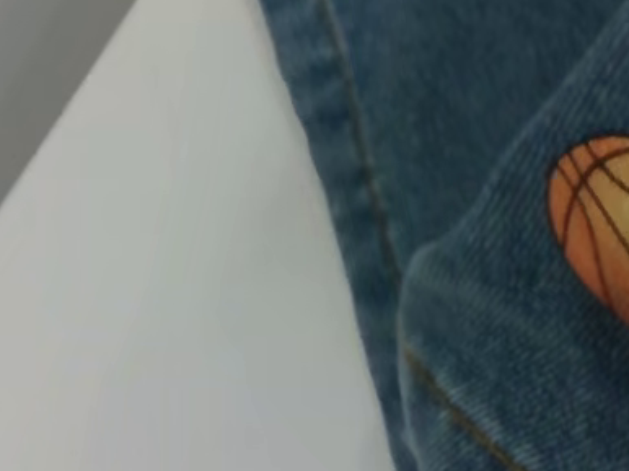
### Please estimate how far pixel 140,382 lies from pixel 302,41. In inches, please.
Approximately 3.9in.

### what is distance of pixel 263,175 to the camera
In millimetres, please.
Roughly 258mm.

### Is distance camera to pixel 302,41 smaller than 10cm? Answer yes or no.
No.

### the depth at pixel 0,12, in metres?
Around 0.316m.

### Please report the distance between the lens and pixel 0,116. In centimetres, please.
Approximately 32.0cm.

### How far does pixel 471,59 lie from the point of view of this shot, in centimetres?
Somewhere near 23.0cm.

